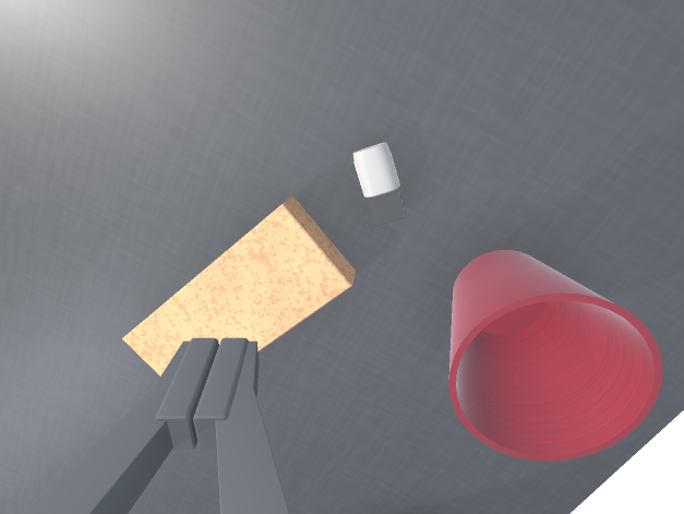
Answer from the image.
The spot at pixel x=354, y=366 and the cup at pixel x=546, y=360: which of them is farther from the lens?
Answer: The spot at pixel x=354, y=366
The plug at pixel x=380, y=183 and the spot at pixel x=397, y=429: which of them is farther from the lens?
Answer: The spot at pixel x=397, y=429
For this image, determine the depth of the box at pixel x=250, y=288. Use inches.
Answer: 9.5 inches
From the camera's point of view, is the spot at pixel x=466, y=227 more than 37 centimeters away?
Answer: Nope
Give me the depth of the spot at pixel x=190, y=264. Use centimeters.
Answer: 26.9 centimeters
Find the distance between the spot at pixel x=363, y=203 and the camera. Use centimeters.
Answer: 24.0 centimeters
